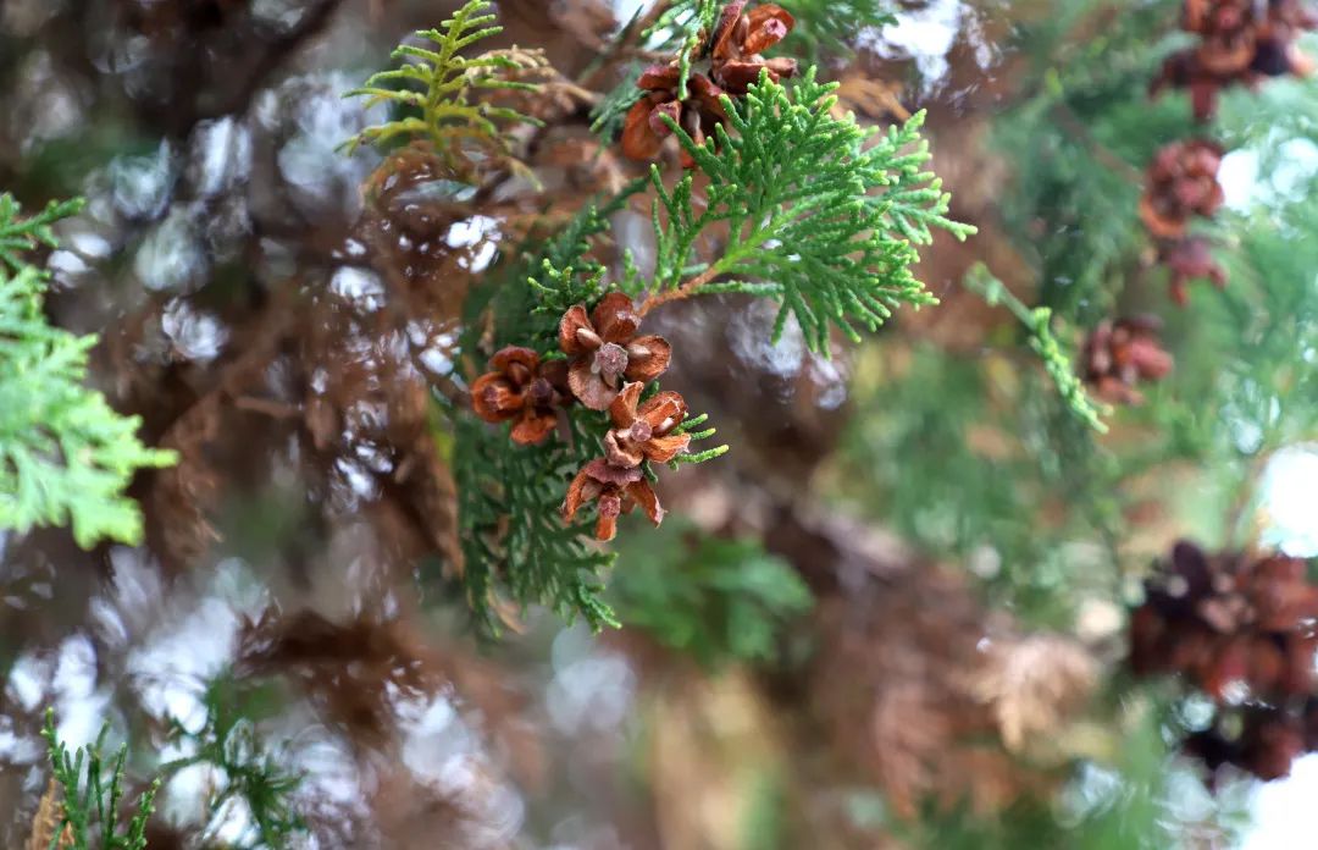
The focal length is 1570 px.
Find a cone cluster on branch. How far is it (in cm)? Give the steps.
Position in the image: (596, 387)
Endpoints: (559, 321), (662, 519)
Apparent size = sqrt((662 - 559)^2 + (519 - 321)^2) = 223 px
True size ≈ 3.6 cm
Depth = focal length * true size / apparent size = 1570 * 3.6 / 223 = 25.3 cm
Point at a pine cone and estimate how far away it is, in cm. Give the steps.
Position in the image: (609, 349)
Endpoints: (583, 305), (616, 396)
Apparent size = sqrt((616 - 583)^2 + (396 - 305)^2) = 97 px
True size ≈ 1.6 cm
Depth = focal length * true size / apparent size = 1570 * 1.6 / 97 = 25.9 cm
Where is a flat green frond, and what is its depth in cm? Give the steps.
Position in the image: (544, 470)
Endpoints: (497, 628), (588, 205)
Apparent size = sqrt((588 - 497)^2 + (628 - 205)^2) = 433 px
True size ≈ 8.1 cm
Depth = focal length * true size / apparent size = 1570 * 8.1 / 433 = 29.4 cm
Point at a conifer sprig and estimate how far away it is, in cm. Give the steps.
Position in the image: (804, 211)
Endpoints: (654, 203), (973, 230)
Apparent size = sqrt((973 - 654)^2 + (230 - 203)^2) = 320 px
True size ≈ 5.4 cm
Depth = focal length * true size / apparent size = 1570 * 5.4 / 320 = 26.5 cm
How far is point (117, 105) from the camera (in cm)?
36.8
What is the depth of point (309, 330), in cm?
33.4
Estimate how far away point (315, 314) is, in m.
0.332
